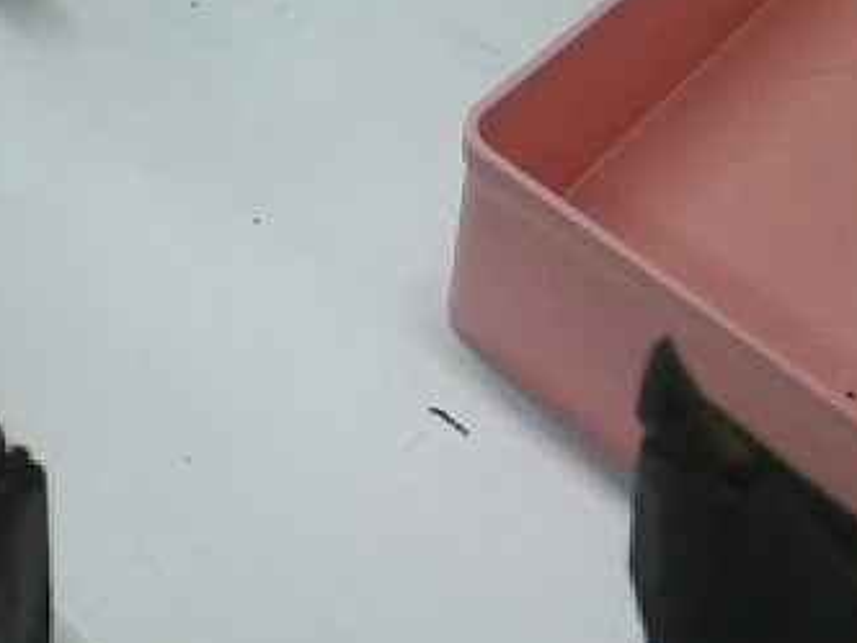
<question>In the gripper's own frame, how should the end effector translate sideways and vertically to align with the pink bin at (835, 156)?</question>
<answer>right by 203 millimeters, down by 107 millimeters</answer>
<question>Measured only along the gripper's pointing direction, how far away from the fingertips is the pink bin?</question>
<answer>376 millimeters</answer>
